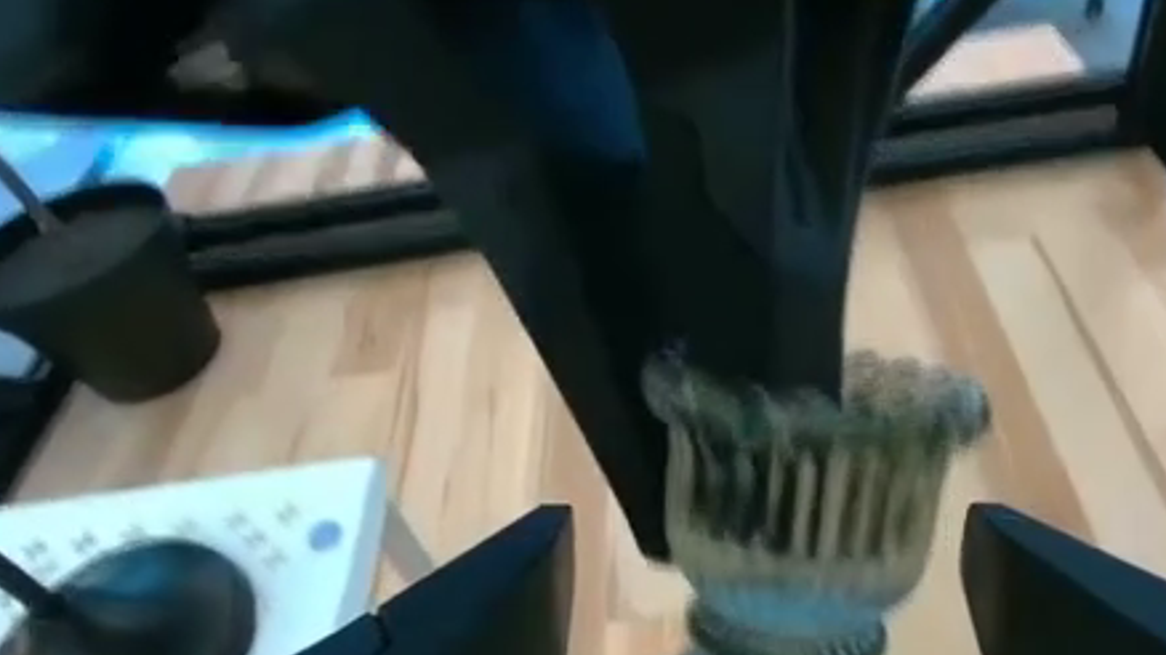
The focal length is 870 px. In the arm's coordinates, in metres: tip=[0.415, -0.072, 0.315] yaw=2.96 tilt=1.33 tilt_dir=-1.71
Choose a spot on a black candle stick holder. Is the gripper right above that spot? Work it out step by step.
Black candle stick holder: pixel (131, 640)
Where the gripper would land: (774, 551)
Offset right in the image ≈ -0.164 m
Offset up in the image ≈ 0.063 m (measured in the arm's xy plane; from this camera angle, the point appears below the landing spot)
Image right, in the arm's axes = (cos(yaw), sin(yaw)) = (cos(2.96), sin(2.96)) = (-0.984, 0.181)
Image up, in the arm's axes = (-sin(yaw), cos(yaw)) = (-0.181, -0.984)
Move = offset right * image right + offset up * image up = -0.164 * (-0.984, 0.181) + 0.063 * (-0.181, -0.984) = (0.150, -0.092) m
Target = tip + move = (0.415, -0.072) + (0.150, -0.092) = (0.565, -0.164) m
Length of the move = sqrt(0.150^2 + (-0.092)^2) = 0.176 m
Lined up (within 0.02 m)? 0.176 >= 0.02, so no
